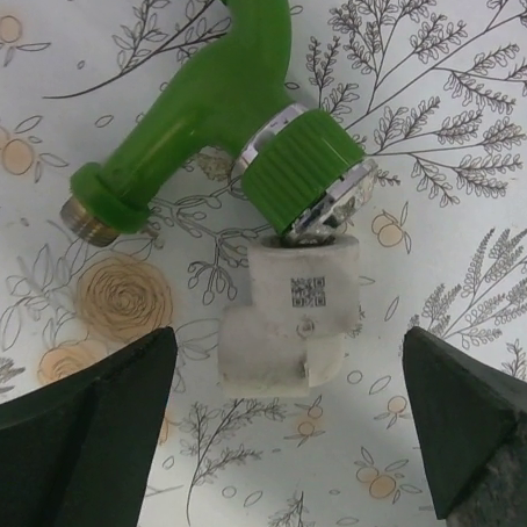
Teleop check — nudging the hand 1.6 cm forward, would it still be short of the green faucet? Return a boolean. true
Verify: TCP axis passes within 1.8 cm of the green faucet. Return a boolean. false
